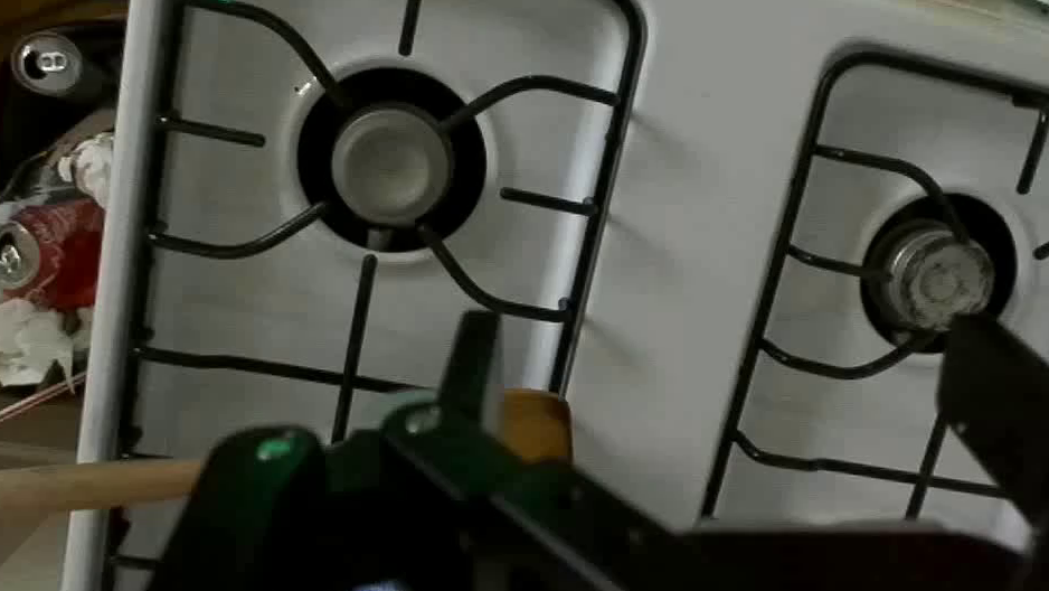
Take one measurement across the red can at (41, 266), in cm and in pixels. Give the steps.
Physical span ≈ 8.3 cm
Edge pixels: (37, 305), (48, 203)
Apparent span = √((48 − 37)² + (305 − 203)²) = 103 px
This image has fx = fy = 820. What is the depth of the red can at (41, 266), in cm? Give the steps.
Depth = focal length × physical span / apparent span = 820 × 8.3 / 103 = 66.1 cm
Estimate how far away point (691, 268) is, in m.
0.457
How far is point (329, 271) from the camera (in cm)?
45.9
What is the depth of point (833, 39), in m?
0.439
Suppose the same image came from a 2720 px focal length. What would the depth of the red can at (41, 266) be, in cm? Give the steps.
Depth = focal length × physical span / apparent span = 2720 × 8.3 / 103 = 219.2 cm
